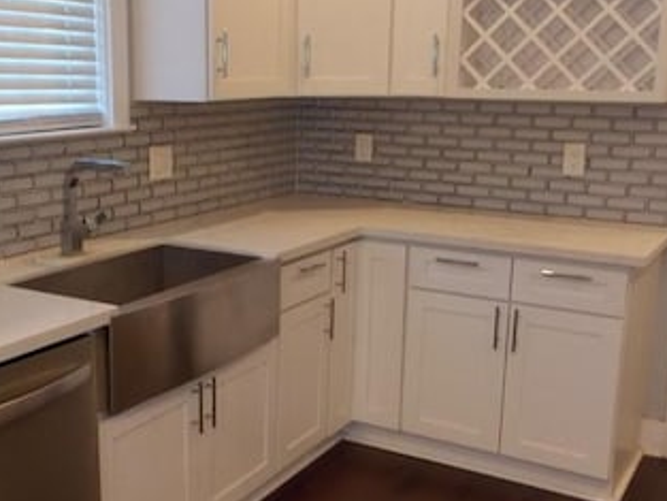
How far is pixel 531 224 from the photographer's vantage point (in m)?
3.38

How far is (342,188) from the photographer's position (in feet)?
13.1

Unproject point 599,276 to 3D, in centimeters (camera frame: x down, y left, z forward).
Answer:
(8, -84, 293)

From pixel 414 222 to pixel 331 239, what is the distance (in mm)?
420

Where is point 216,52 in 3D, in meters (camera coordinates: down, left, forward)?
(-0.66, 0.39, 2.90)

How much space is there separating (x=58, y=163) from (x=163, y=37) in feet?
1.85

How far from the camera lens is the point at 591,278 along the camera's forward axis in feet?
9.68

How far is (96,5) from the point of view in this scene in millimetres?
2862

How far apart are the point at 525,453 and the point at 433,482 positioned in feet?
1.10

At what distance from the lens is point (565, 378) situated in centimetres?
304

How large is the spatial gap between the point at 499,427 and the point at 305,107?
167 cm

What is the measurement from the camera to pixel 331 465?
130 inches

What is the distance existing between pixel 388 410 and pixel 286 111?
1.42 m

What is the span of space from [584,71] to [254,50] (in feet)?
3.93

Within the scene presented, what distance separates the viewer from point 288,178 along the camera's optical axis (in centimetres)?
402

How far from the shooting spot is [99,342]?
210 cm

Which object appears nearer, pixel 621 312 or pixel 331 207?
pixel 621 312

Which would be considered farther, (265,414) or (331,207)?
(331,207)

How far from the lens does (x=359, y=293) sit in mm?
3327

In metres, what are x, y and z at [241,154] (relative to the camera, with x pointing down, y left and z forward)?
(-0.40, 0.38, 3.65)

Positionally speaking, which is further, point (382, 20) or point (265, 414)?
point (382, 20)
